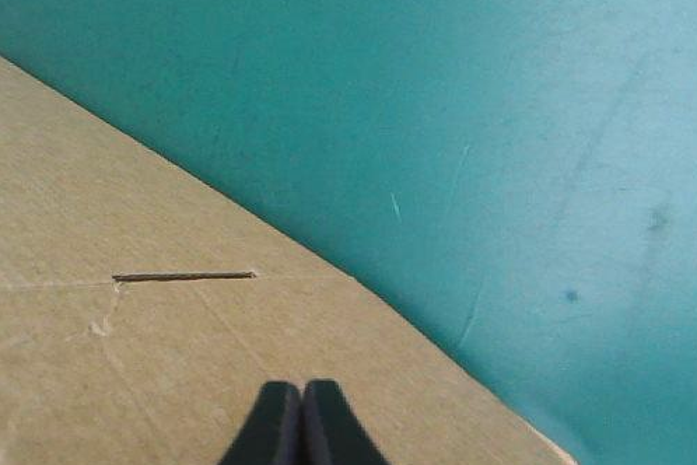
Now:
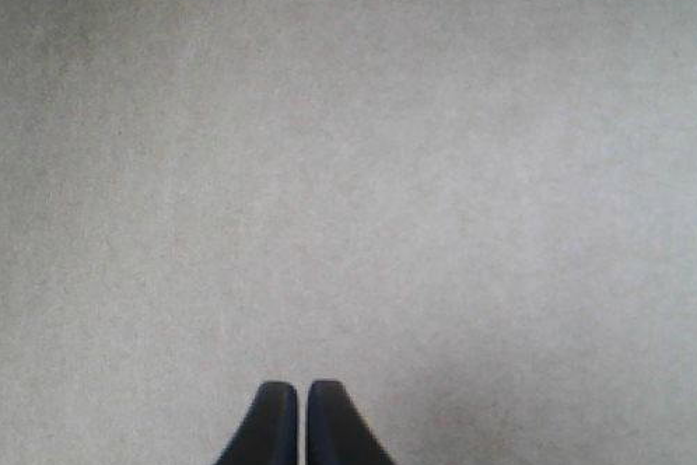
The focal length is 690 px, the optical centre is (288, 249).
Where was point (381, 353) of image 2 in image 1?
out of view
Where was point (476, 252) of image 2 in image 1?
out of view
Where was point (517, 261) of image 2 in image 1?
out of view
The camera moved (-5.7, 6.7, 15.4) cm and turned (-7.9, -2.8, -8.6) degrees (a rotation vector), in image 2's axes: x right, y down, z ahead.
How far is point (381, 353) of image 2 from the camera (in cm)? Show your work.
Same point in image 1: out of view, so can't triangulate
Depth by eye ≈ 16.7 cm
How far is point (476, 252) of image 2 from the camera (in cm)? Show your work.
Same point in image 1: out of view, so can't triangulate
Depth by eye ≈ 15.8 cm
